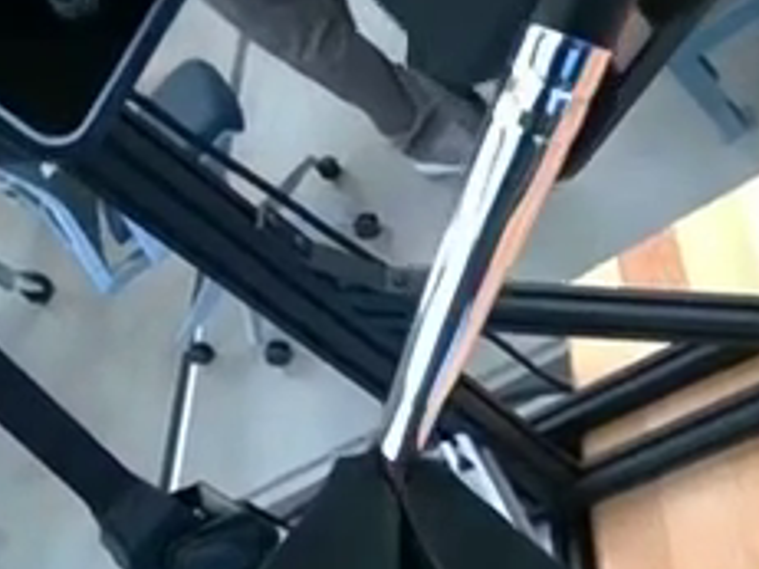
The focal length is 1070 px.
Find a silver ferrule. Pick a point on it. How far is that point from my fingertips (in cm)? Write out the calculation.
Where the fingertips would meet: at (401, 506), depth ~ 10.9 cm
Silver ferrule: at (560, 64), depth ~ 8.7 cm
Forward = object depth - fingertip depth = 8.7 - 10.9 = -2.2 cm
Right of the fingertips ~ 1.1 cm
Down from the fingertips ~ -4.0 cm
Total distance = sqrt(forward**2 + right**2 + down**2) = sqrt((-2.2)**2 + 1.1**2 + (-4.0)**2) = 4.7 cm
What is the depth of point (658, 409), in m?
0.656
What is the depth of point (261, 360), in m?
2.857
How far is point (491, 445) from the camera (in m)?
0.628
